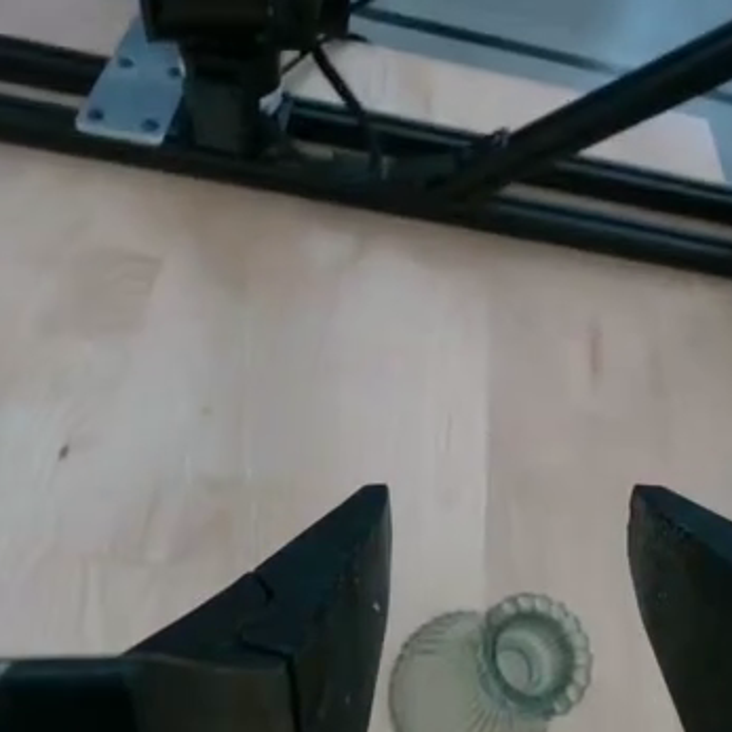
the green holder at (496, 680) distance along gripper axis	7.3cm.
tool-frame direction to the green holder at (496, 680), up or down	Down.
